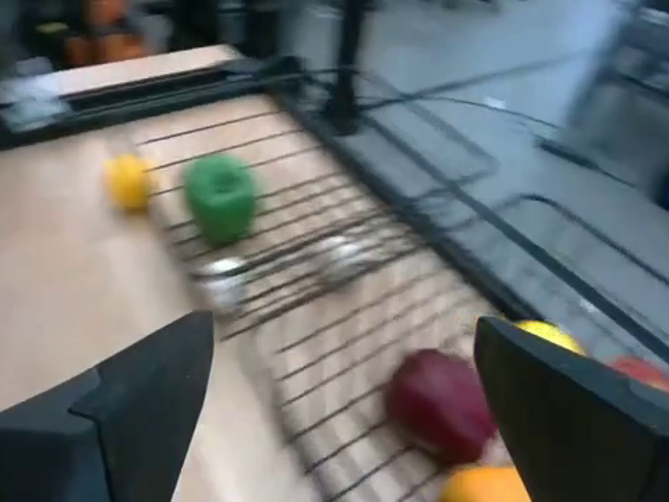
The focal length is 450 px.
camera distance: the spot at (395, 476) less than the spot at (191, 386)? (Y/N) N
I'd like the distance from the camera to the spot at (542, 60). 327.8 cm
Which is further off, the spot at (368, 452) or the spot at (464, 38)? the spot at (464, 38)
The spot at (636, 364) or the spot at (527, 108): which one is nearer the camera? the spot at (636, 364)
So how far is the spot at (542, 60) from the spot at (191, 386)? 378.1 cm
